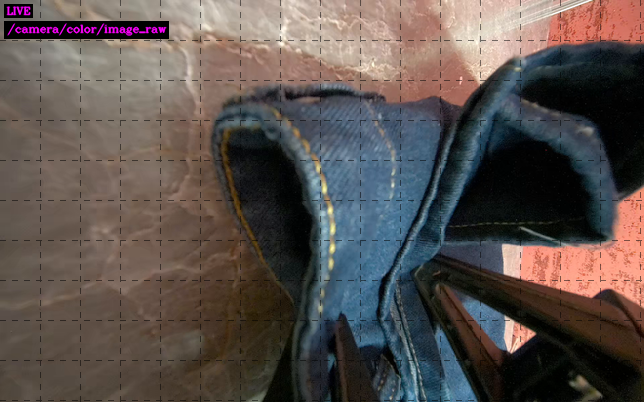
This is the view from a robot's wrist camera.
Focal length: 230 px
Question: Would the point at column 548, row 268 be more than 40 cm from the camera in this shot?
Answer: yep

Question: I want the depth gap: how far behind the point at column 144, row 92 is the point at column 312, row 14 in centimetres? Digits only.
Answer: 3.1

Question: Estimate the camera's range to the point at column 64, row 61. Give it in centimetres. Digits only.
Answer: 4.9

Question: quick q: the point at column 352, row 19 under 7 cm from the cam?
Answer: nope

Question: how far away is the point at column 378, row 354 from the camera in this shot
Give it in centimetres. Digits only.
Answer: 11.3

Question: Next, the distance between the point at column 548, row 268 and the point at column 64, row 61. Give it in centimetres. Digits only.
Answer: 76.4

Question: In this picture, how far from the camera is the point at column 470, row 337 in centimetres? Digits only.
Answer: 11.8

